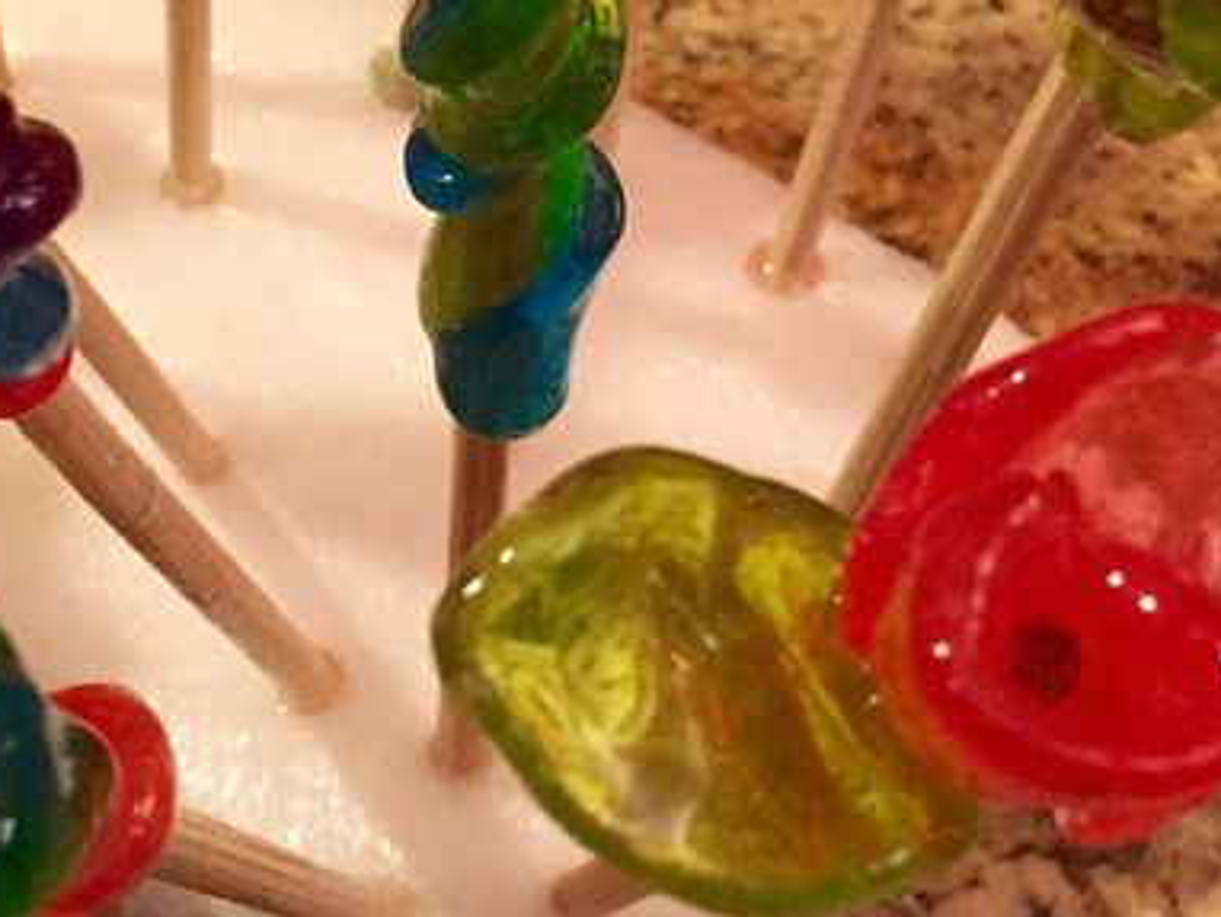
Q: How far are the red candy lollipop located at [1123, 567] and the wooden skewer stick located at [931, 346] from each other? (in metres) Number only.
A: 0.08
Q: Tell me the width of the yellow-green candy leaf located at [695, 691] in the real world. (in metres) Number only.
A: 0.03
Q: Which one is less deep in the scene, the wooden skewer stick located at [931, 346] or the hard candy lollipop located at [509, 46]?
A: hard candy lollipop
